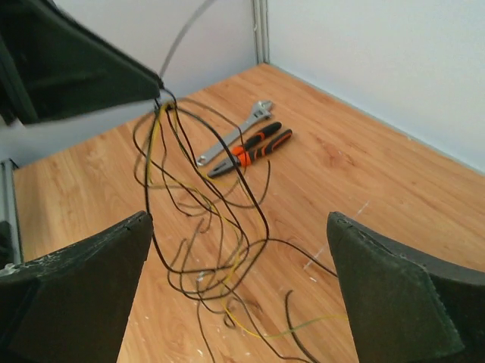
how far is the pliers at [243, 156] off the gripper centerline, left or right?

Best guess: 0.012 meters to the right.

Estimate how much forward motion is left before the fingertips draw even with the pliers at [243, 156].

0.321 meters or so.

